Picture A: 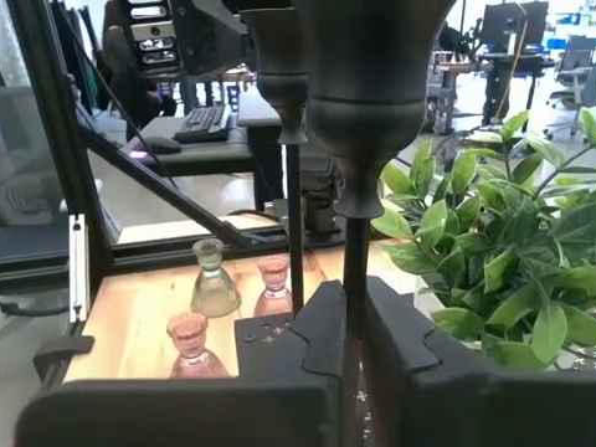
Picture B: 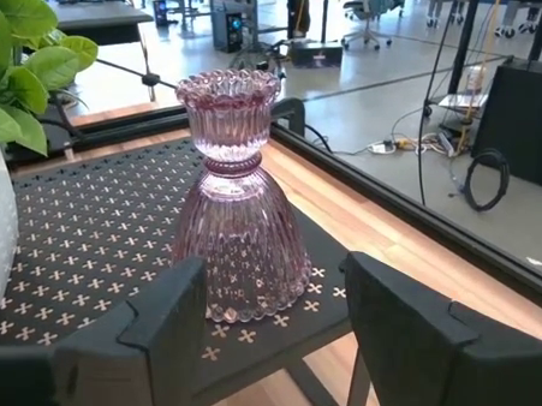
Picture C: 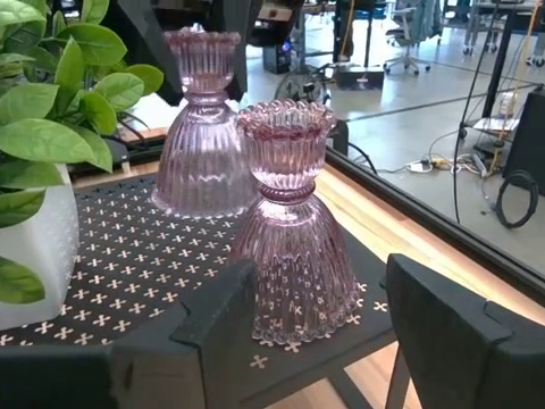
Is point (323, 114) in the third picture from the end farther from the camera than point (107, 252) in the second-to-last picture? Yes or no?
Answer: No.
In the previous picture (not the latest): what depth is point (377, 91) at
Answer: Approximately 3501 millimeters.
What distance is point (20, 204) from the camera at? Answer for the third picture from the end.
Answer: Approximately 1824 millimeters.
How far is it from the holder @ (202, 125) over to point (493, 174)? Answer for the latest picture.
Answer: Approximately 2630 millimeters.
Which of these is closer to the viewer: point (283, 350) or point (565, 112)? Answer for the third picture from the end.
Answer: Point (283, 350).
